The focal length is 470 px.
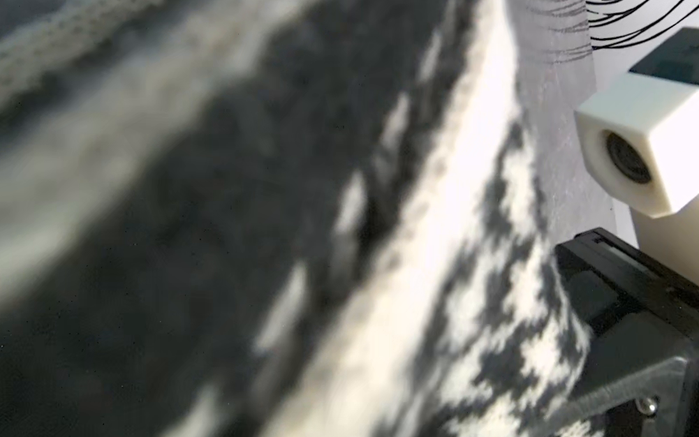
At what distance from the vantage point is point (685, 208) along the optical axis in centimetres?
11.8

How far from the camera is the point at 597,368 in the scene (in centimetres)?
11.5

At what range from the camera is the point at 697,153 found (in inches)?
4.11

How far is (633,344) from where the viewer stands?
0.397 feet

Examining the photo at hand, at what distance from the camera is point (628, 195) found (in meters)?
0.12

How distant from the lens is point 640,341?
121 millimetres

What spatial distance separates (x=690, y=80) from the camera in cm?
10.6

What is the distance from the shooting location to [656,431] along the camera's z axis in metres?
0.13
